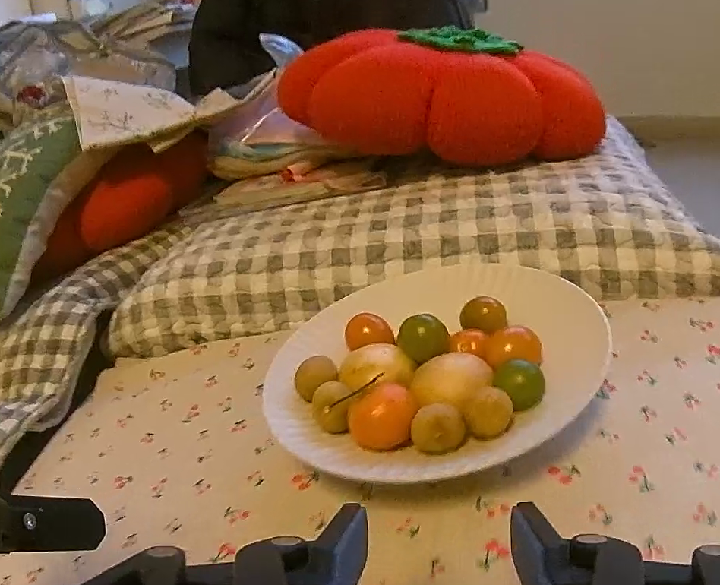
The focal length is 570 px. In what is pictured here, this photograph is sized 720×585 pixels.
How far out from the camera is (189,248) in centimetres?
56.4

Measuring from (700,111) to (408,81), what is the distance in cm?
201.3

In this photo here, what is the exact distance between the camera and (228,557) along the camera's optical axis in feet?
0.936

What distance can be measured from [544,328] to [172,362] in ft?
1.076

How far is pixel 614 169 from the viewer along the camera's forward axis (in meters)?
0.499

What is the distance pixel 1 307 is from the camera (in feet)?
1.731

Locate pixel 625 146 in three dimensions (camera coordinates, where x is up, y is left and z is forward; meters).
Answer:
(0.191, -0.316, 0.626)

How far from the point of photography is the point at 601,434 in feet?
0.968

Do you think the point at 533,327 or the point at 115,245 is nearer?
the point at 533,327

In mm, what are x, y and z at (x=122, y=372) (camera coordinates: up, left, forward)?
(-69, 233, 514)

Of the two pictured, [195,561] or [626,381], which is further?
[626,381]

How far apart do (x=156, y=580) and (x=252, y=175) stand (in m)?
0.687

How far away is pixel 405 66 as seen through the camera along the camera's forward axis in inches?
20.59

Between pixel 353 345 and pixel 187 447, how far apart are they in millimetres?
142

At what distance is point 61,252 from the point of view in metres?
0.651

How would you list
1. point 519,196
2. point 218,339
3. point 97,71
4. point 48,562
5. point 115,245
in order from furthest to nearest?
1. point 97,71
2. point 115,245
3. point 218,339
4. point 519,196
5. point 48,562

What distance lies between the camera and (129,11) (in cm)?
133.4

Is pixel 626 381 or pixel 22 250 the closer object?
pixel 626 381

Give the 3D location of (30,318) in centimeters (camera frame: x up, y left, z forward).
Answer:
(-1.3, 35.3, 53.0)

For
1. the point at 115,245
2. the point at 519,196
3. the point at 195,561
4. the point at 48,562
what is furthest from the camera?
the point at 115,245

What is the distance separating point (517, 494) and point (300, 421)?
130 millimetres

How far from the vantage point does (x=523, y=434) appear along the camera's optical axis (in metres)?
0.262

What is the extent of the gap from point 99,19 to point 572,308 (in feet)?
5.019
